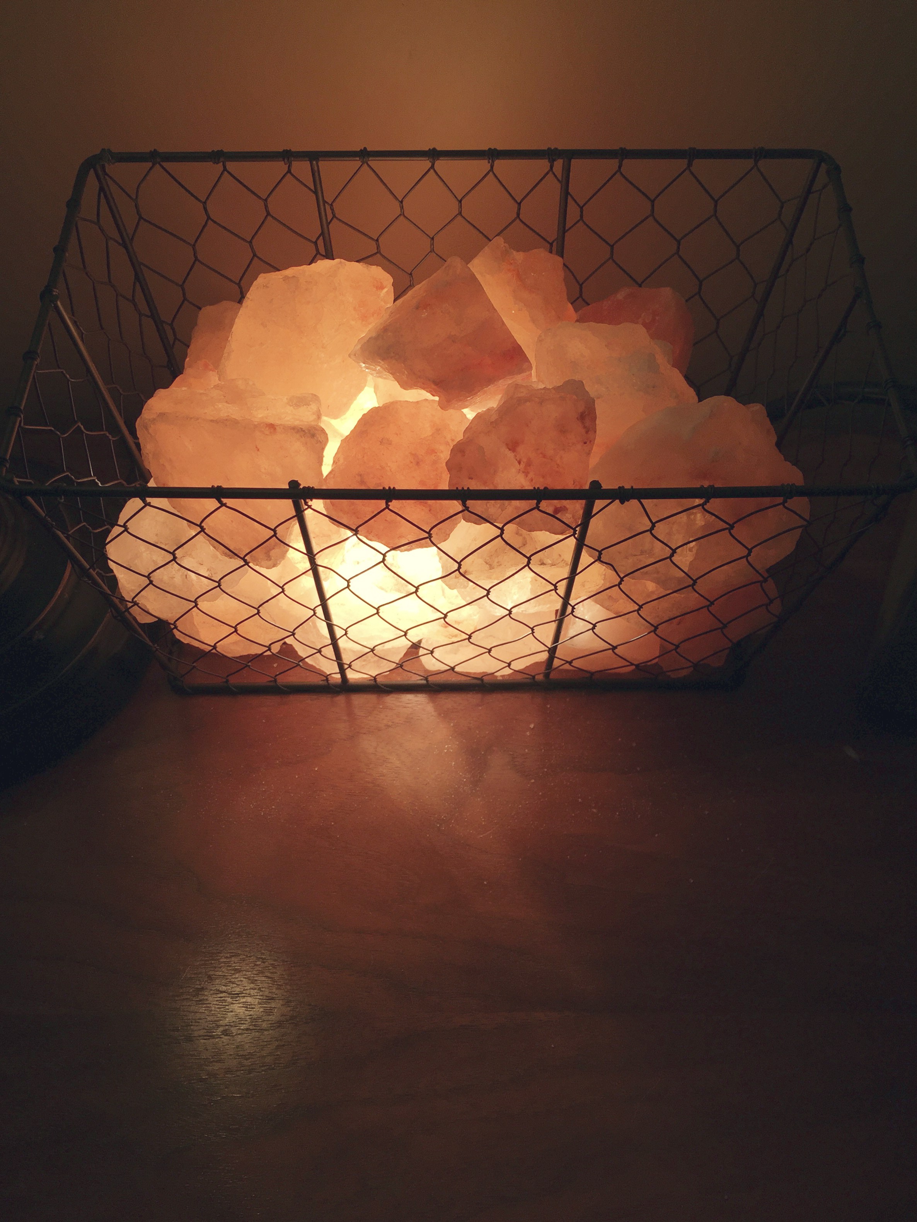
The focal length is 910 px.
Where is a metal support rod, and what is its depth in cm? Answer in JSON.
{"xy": [774, 276], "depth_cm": 29.4}
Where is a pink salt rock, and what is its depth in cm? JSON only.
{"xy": [687, 522], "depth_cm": 24.0}
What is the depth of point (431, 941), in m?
0.234
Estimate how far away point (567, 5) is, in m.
0.272
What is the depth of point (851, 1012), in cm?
22.4
